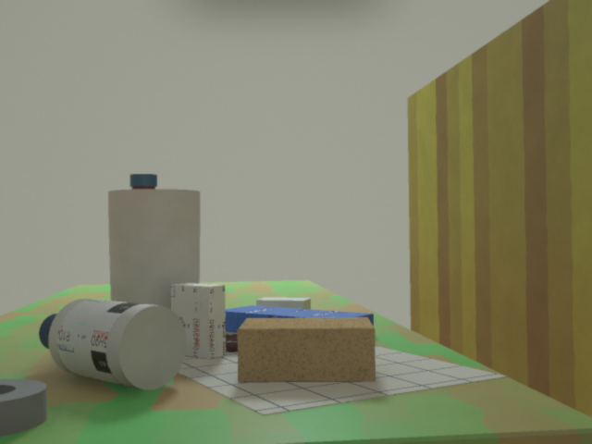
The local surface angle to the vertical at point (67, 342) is 2 degrees.
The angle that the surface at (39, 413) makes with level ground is 90 degrees.
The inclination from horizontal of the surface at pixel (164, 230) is 89 degrees.
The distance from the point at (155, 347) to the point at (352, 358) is 141 mm.
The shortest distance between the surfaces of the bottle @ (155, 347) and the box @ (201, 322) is 66 mm.
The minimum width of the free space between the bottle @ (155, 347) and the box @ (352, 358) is 38 mm.
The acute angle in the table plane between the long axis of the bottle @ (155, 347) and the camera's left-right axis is 41 degrees.
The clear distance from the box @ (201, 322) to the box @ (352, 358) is 44 mm.
